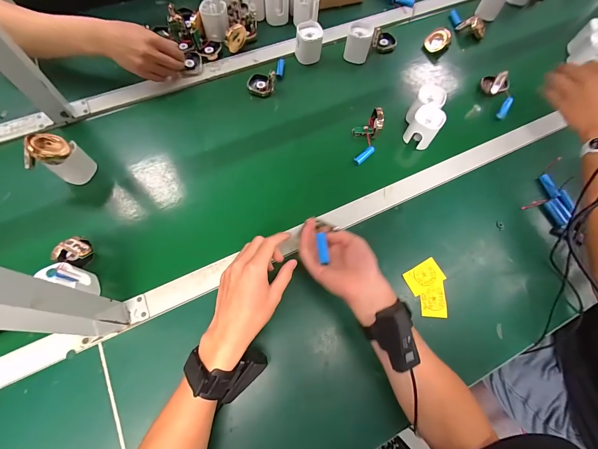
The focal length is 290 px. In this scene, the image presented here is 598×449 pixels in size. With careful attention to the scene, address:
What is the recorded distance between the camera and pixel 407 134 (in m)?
0.598

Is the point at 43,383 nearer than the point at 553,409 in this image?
Yes

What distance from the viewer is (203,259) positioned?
614 millimetres

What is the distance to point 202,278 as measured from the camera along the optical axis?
474mm

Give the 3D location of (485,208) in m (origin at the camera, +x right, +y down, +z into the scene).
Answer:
(0.358, -0.032, 0.558)

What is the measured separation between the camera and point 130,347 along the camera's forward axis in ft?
1.424

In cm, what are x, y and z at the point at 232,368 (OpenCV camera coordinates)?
(-7.5, 16.3, 32.8)

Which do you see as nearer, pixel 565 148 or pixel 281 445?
pixel 281 445

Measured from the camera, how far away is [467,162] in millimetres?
591

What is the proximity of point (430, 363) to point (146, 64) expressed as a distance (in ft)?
2.347

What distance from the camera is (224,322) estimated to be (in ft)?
1.098

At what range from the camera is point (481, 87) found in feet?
2.231

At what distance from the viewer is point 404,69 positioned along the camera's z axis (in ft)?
2.335

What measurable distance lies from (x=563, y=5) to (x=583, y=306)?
3.270ft

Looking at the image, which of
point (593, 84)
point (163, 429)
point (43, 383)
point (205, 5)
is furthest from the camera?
point (205, 5)

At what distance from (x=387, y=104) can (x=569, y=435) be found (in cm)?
73.4

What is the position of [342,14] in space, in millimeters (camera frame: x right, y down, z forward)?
(119, -576, 795)

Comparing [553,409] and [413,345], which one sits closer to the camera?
[413,345]

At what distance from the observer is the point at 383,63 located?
0.722 metres

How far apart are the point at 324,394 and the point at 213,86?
65.8 cm

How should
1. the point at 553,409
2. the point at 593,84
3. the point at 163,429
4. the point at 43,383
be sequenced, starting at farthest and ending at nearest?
1. the point at 553,409
2. the point at 593,84
3. the point at 43,383
4. the point at 163,429

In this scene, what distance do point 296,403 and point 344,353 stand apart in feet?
0.347

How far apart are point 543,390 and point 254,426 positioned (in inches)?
22.05
